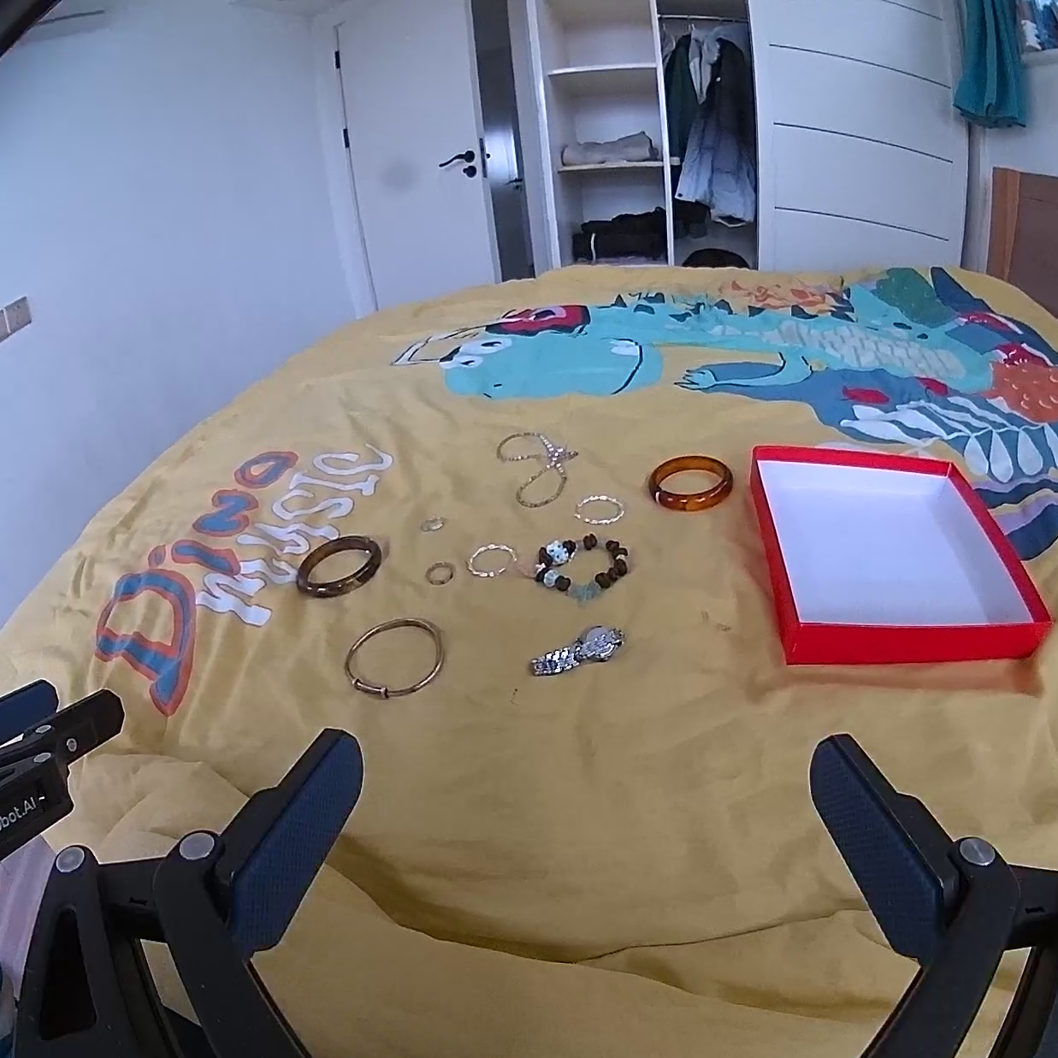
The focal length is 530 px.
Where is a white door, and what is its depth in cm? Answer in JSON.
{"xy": [411, 171], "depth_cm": 158.6}
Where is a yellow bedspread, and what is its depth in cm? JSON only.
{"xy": [661, 813], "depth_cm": 24.5}
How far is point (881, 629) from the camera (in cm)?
27.7
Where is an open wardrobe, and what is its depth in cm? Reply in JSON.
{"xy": [642, 146], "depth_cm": 130.6}
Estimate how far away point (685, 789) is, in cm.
25.4
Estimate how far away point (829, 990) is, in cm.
16.2
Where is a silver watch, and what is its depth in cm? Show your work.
Location: (580, 650)
Edge pixels: (539, 676), (623, 632)
Size in pixels = √((623 - 539)² + (676 - 632)²) = 95 px
Actual size ≈ 6.2 cm
Depth = focal length · actual size / size in pixels = 530 · 6.2 / 95 = 34.6 cm
